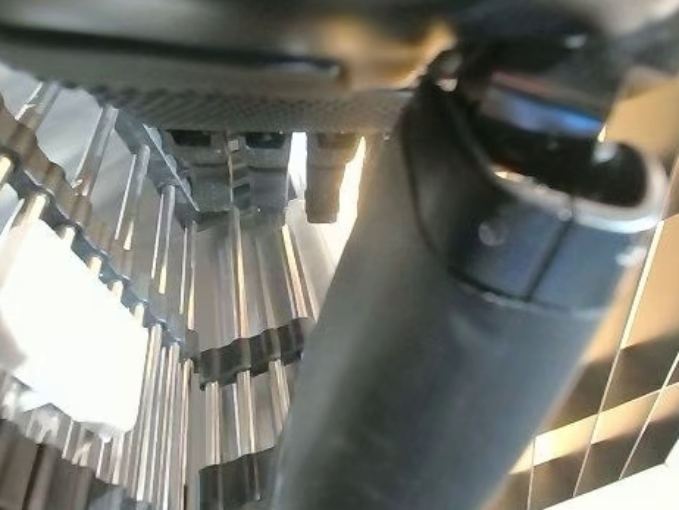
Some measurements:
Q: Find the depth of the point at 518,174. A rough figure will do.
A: About 2 inches
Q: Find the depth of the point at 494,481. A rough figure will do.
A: About 3 inches
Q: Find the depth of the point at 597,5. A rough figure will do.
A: About 2 inches
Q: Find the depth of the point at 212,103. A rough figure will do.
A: About 3 inches
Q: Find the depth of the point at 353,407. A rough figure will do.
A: About 3 inches
